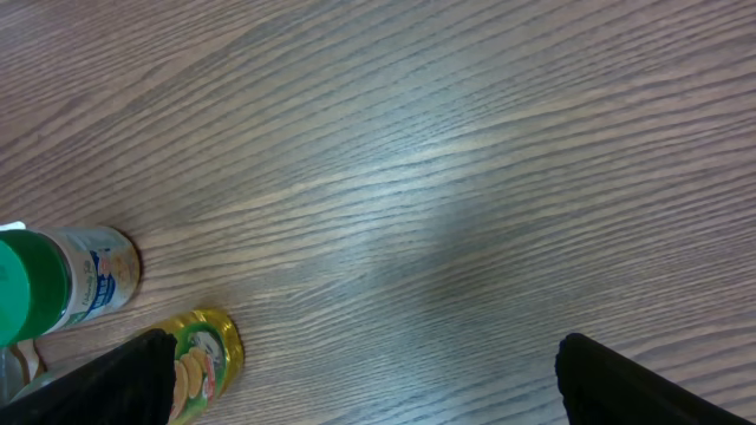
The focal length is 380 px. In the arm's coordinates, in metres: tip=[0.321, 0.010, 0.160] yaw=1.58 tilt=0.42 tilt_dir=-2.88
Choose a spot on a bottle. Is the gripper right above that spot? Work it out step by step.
Bottle: pixel (69, 266)
Where the gripper would land: (403, 256)
Offset right in the image ~ -0.200 m
Offset up in the image ~ -0.002 m
Image right, in the arm's axes = (cos(yaw), sin(yaw)) = (cos(1.58), sin(1.58)) = (-0.009, 1.000)
Image up, in the arm's axes = (-sin(yaw), cos(yaw)) = (-1.000, -0.009)
Move = offset right * image right + offset up * image up = -0.200 * (-0.009, 1.000) + (-0.002) * (-1.000, -0.009) = (0.004, -0.200) m
Target = tip + move = (0.321, 0.010) + (0.004, -0.200) = (0.325, -0.190) m
Length of the move = sqrt(0.004**2 + (-0.200)**2) = 0.200 m
Lined up (within 0.02 m)? 0.200 >= 0.02, so no
